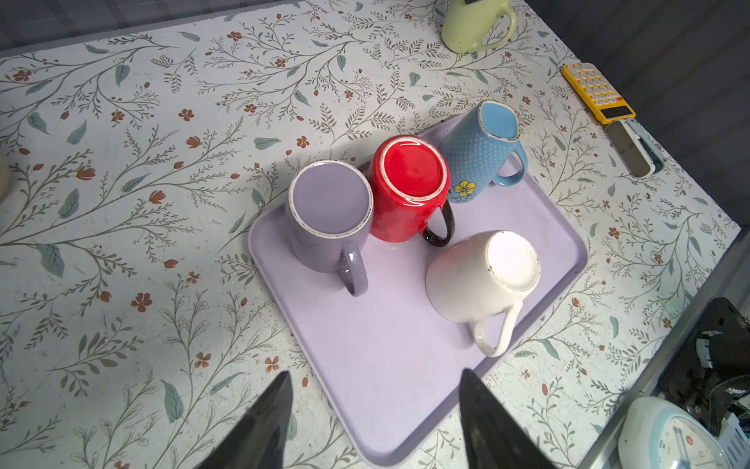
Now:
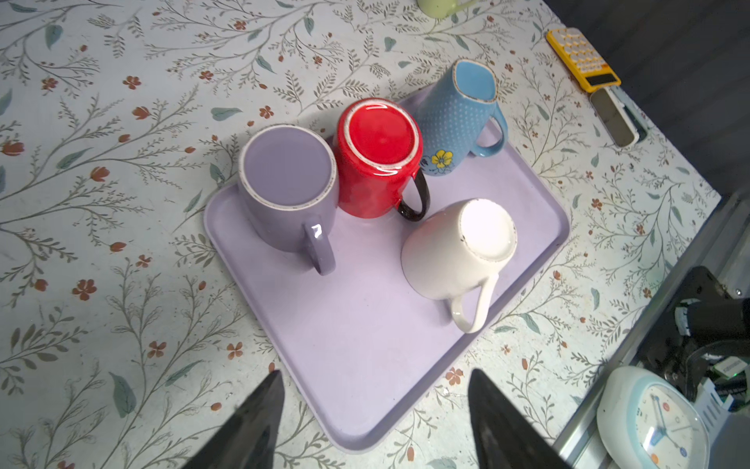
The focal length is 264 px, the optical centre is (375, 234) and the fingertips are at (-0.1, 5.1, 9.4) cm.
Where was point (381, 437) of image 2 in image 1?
[406, 455]
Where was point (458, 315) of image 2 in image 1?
[481, 338]
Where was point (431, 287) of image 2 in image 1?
[454, 310]
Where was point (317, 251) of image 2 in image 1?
[353, 275]
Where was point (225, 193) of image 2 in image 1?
[267, 217]
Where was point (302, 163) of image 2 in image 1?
[343, 195]
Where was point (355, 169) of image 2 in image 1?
[387, 199]
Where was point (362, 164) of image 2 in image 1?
[394, 195]
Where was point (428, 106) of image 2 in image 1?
[453, 140]
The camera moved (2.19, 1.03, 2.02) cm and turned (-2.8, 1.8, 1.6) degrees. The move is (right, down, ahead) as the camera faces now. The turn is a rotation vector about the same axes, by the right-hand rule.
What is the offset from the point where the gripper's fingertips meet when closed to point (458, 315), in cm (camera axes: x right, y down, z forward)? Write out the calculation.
In image 1: (481, 338)
Lens distortion: small
Corrected for the turn = (481, 338) rotated by (2.8, -1.8, -1.6) degrees = (472, 319)
Parallax in x = 472 − 458 = 14 px
Pixels from centre = 472 − 375 = 97 px
Depth = (focal length × move right − pixels from centre × move ahead) ÷ parallax = (264 × 2.19 − 97 × 2.02) ÷ 14 = (578.16 − 195.94) ÷ 14 = 382.22 ÷ 14 = 27.3 cm
Right of the camera ≈ 8.6 cm
Down from the camera ≈ 7.8 cm
From the fingertips = (right, down, depth) − fingertips = (8.6, 7.8, 27.3) − (-0.1, 5.1, 9.4) = (8.7, 2.7, 17.9) cm
Between the fingers? no
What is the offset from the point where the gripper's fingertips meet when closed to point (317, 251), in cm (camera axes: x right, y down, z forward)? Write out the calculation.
In image 1: (353, 275)
Lens distortion: small
Corrected for the turn = (353, 275) rotated by (2.8, -1.8, -1.6) degrees = (346, 263)
Parallax in x = 346 − 317 = 29 px
Pixels from centre = 346 − 375 = -29 px
Depth = (focal length × move right − pixels from centre × move ahead) ÷ parallax = (264 × 2.19 − (-29) × 2.02) ÷ 29 = (578.16 − (-58.58)) ÷ 29 = 636.74 ÷ 29 = 22.0 cm
Right of the camera = (x − centre x) × depth ÷ focal length = (317 − 375) × 22.0 ÷ 264 = -4.8 cm
Down from the camera = (y − centre y) × depth ÷ focal length = (251 − 234) × 22.0 ÷ 264 = 1.4 cm
From the fingertips = (right, down, depth) − fingertips = (-4.8, 1.4, 22.0) − (-0.1, 5.1, 9.4) = (-4.7, -3.7, 12.6) cm
Between the fingers? no
